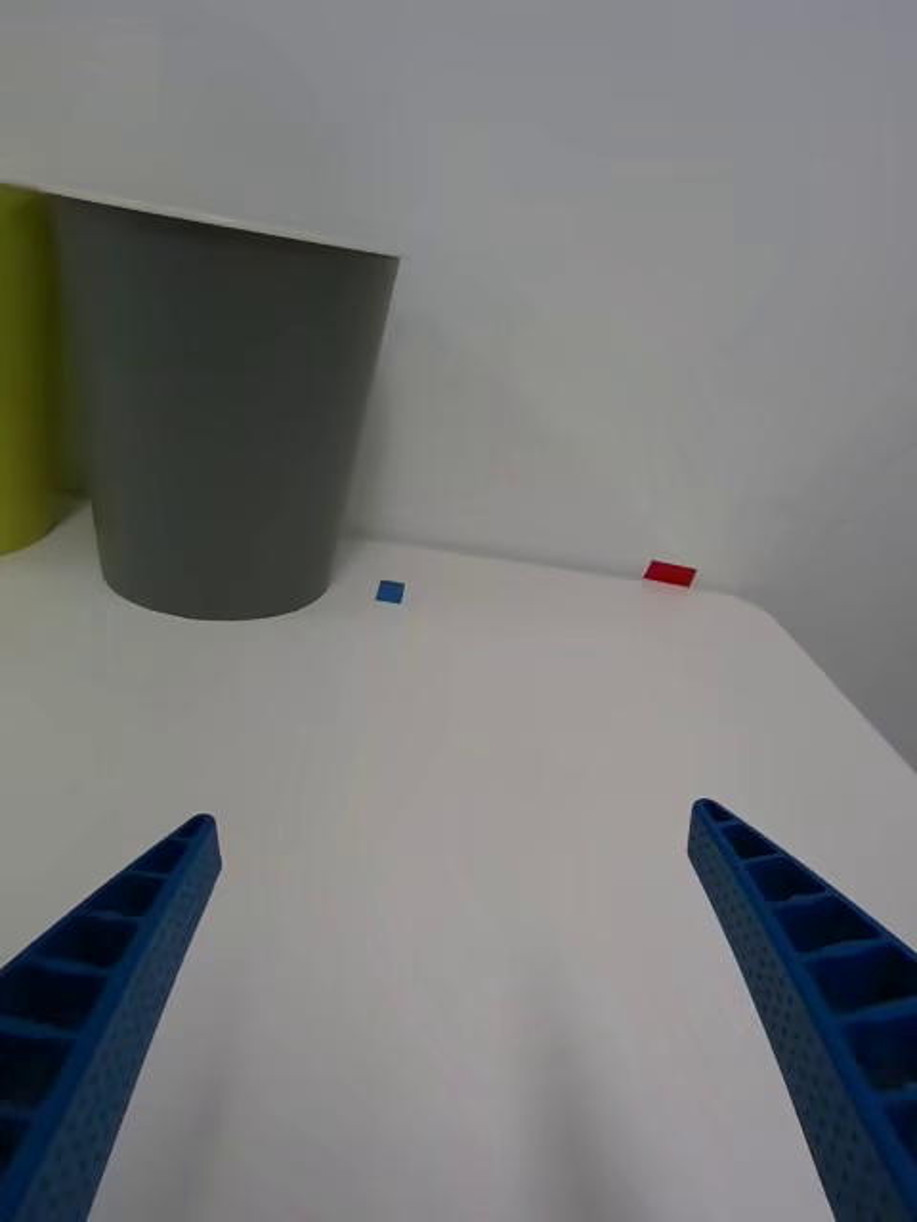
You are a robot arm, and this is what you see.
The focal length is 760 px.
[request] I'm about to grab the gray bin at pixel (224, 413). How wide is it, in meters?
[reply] 0.160 meters
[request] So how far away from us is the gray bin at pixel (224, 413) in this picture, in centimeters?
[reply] 41.0 centimeters
